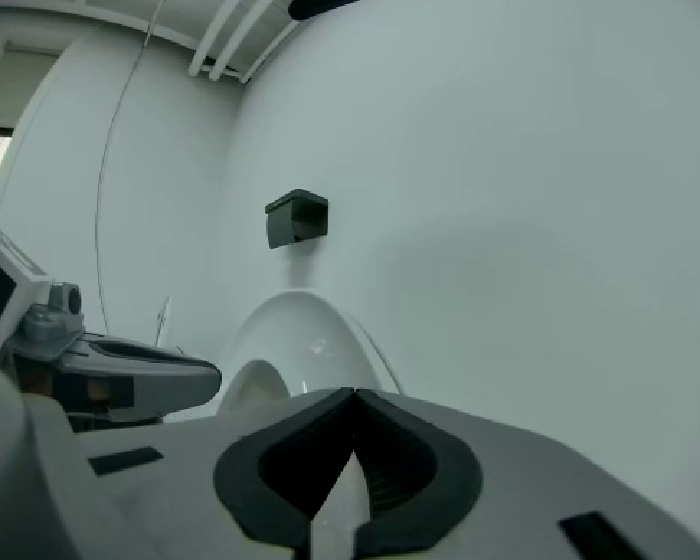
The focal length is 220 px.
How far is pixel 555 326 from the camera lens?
0.25 m

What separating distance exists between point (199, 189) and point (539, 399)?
1892 mm

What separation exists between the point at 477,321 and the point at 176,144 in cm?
193.0

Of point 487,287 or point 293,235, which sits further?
point 293,235

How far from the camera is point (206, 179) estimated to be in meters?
1.33

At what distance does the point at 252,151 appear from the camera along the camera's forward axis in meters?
1.03

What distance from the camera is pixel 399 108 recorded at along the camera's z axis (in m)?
0.45

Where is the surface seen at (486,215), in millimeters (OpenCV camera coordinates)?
(229, -110, 325)

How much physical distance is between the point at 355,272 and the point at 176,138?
1697mm

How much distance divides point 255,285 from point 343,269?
0.47 metres

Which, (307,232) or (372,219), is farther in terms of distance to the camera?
(307,232)

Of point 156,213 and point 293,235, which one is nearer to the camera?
point 293,235

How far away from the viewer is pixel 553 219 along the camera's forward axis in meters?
0.25

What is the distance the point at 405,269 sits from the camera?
42.1 cm

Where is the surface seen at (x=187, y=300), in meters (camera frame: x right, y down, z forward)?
(-1.053, 0.128, 1.238)

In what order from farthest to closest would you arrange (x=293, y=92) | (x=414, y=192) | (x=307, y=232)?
(x=293, y=92), (x=307, y=232), (x=414, y=192)

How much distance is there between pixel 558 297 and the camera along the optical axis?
0.25 meters

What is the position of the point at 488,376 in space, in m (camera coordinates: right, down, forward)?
(0.226, 0.158, 0.302)

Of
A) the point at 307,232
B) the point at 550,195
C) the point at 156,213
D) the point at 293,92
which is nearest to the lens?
the point at 550,195

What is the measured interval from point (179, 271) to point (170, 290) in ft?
0.43

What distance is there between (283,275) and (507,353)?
64.1 cm

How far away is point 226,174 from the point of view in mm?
1300

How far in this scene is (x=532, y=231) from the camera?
0.28m
